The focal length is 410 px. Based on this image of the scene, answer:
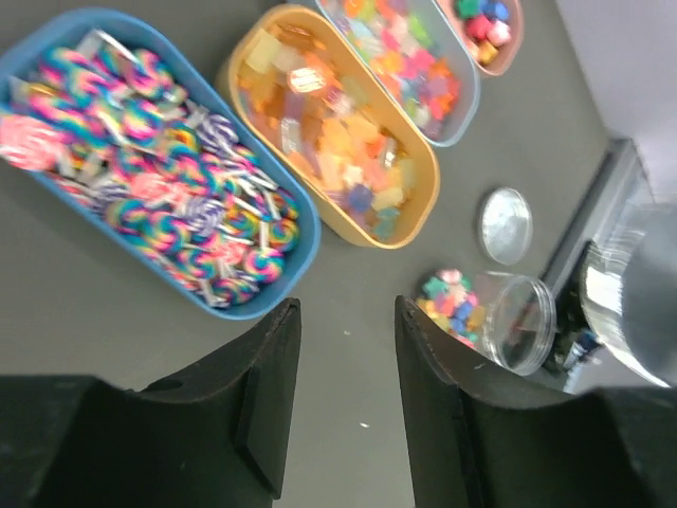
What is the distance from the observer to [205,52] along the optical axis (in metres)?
0.28

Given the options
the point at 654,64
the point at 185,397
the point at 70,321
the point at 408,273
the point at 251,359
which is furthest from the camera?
the point at 654,64

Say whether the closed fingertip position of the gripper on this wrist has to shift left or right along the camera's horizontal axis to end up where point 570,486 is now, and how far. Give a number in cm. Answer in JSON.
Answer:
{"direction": "right", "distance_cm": 2.1}

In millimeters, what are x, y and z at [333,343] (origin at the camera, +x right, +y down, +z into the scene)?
(-9, 76, 354)

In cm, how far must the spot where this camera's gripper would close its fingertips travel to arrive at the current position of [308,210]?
15.1

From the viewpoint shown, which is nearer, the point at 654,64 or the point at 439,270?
the point at 439,270

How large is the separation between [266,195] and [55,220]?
0.418 feet

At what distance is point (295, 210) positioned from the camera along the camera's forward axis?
0.976 feet

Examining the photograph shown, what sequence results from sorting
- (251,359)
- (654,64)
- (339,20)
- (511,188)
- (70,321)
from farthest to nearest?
(654,64)
(511,188)
(339,20)
(70,321)
(251,359)

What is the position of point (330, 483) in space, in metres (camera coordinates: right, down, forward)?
(-0.012, 0.200, 0.359)

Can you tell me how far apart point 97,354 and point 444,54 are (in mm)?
369

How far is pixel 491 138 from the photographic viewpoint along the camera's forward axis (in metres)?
0.47

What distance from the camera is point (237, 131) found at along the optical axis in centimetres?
26.5

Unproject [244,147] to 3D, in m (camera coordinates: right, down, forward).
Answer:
(-0.066, -0.071, 0.273)

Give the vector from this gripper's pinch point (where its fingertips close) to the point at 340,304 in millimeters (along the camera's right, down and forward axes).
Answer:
(-4, 23, 206)

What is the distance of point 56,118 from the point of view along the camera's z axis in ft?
0.67

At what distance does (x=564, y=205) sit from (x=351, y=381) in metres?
0.39

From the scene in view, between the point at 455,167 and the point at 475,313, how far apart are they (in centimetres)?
15.3

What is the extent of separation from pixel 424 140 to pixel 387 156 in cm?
3.3

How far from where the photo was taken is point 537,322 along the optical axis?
0.38 meters

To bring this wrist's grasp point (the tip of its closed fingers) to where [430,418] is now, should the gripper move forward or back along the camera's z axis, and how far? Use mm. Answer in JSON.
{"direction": "back", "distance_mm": 61}

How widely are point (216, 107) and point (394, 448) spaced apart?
1.114ft

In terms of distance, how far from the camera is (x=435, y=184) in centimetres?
35.5

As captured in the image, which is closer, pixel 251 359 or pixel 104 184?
pixel 251 359

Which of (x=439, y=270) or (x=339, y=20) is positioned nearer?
(x=339, y=20)

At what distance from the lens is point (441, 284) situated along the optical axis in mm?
398

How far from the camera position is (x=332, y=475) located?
1.179 feet
